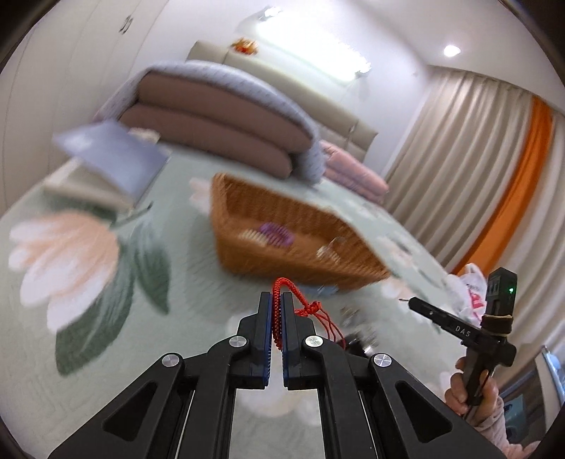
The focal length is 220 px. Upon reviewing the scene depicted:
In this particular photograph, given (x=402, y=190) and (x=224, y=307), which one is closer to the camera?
(x=224, y=307)

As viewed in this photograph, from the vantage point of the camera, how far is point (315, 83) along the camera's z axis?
161.7 cm

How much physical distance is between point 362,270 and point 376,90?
2370mm

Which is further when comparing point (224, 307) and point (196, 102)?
point (196, 102)

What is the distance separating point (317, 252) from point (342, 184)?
1232 millimetres

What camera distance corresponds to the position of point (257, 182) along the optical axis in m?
0.610

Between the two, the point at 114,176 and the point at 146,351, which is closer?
the point at 146,351

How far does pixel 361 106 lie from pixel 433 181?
1053 millimetres

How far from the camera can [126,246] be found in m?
0.205

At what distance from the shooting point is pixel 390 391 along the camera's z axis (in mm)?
45

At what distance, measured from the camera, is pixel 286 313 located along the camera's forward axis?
3.80 inches

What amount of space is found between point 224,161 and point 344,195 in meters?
0.743

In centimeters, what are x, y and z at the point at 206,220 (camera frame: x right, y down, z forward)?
(-11.2, -3.3, 32.6)

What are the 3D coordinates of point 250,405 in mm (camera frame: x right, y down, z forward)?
(-22, 131, 138)

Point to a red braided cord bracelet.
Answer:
(311, 309)

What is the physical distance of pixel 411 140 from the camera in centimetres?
196.6

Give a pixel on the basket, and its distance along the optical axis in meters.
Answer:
(353, 257), 0.391 meters

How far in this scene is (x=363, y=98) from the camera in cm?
176.7

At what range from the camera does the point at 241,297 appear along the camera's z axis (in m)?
0.235
